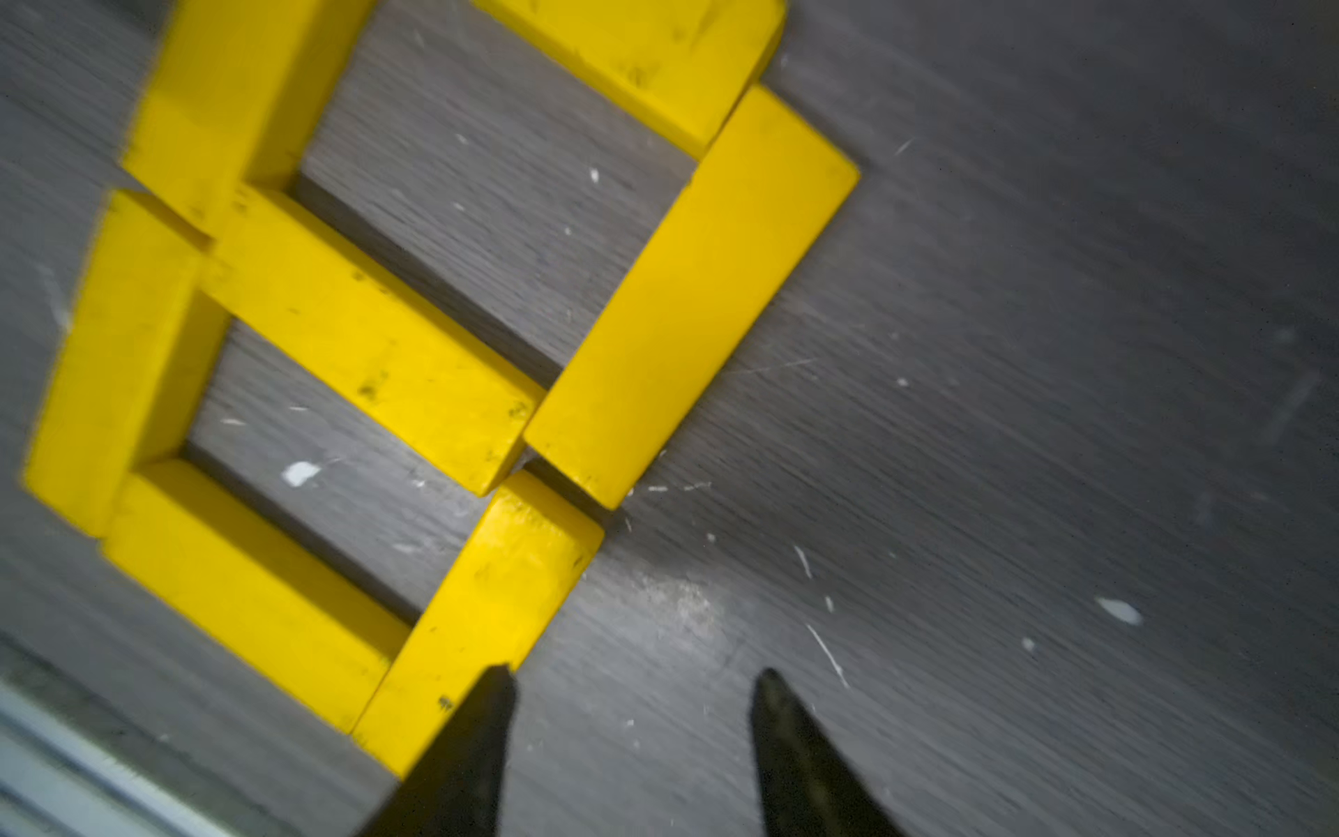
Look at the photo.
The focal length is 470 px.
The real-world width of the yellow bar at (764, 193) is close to 27 mm.
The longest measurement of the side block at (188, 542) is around 86 mm.
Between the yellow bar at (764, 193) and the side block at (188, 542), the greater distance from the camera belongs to the side block.
